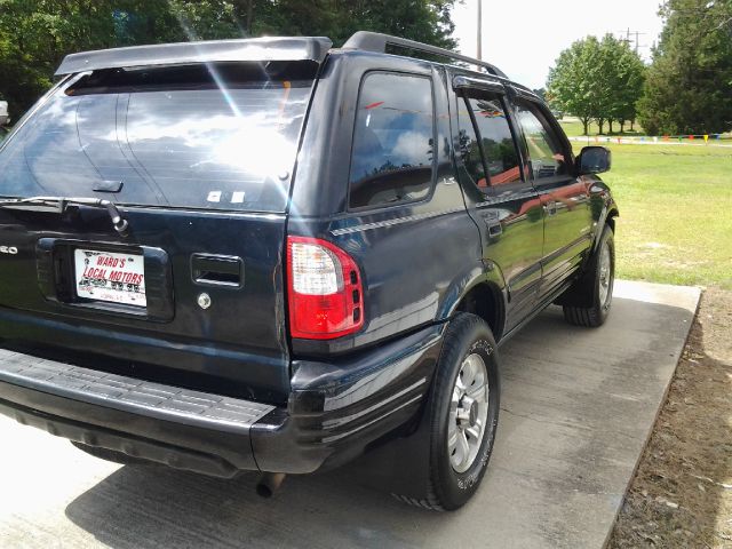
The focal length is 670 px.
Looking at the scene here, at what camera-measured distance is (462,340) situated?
2717mm

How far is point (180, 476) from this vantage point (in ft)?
10.3

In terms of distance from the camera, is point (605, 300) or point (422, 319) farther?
point (605, 300)

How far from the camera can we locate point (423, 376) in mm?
2506

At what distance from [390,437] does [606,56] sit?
77749 mm

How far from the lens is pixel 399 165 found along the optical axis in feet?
8.36

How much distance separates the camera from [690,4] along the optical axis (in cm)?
6225

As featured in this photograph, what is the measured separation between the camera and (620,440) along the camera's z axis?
3506 millimetres

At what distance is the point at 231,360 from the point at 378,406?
1.70ft

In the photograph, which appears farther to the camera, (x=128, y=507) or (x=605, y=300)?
(x=605, y=300)

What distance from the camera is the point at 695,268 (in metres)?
7.64

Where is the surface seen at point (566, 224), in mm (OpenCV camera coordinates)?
(1305, -323, 4336)

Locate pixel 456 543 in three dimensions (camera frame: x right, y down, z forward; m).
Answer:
(0.36, 1.07, 2.65)

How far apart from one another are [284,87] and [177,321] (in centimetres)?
90

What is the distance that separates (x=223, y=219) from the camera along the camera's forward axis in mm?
2188

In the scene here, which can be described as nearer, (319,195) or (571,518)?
(319,195)

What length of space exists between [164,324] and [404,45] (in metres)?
1.52

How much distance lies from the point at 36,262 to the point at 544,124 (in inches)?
132

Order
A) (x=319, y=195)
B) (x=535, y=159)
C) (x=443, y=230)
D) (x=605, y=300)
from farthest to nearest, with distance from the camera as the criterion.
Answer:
(x=605, y=300)
(x=535, y=159)
(x=443, y=230)
(x=319, y=195)

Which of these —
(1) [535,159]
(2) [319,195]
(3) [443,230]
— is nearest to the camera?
(2) [319,195]

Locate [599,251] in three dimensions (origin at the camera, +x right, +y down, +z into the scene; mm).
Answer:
(1839, -184, 5242)

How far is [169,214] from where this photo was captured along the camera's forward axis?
2.27 metres

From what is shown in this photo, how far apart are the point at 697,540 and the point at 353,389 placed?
176 centimetres
